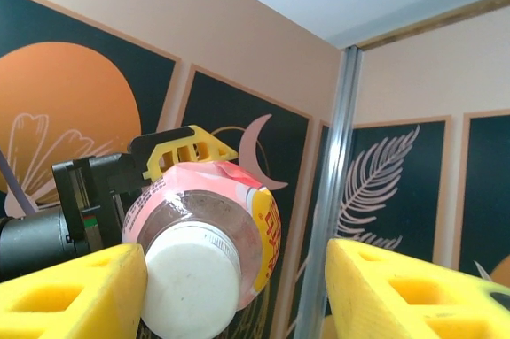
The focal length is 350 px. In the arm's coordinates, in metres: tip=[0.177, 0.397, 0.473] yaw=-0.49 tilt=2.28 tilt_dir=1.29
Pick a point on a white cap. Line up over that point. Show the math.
White cap: pixel (193, 261)
Where the gripper would land: (233, 259)
Error right in the image: about -0.010 m
Error up in the image: about -0.007 m
Image right, in the arm's axes = (cos(yaw), sin(yaw)) = (cos(-0.49), sin(-0.49)) = (0.882, -0.471)
Image up, in the arm's axes = (-sin(yaw), cos(yaw)) = (0.471, 0.882)
Move = error right * image right + error up * image up = -0.010 * (0.882, -0.471) + (-0.007) * (0.471, 0.882) = (-0.012, -0.001) m
New position = tip + move = (0.177, 0.397) + (-0.012, -0.001) = (0.165, 0.396) m
Length of the move = sqrt((-0.012)^2 + (-0.001)^2) = 0.012 m
Lined up to begin with (within 0.02 m)? 0.012 < 0.02, so yes
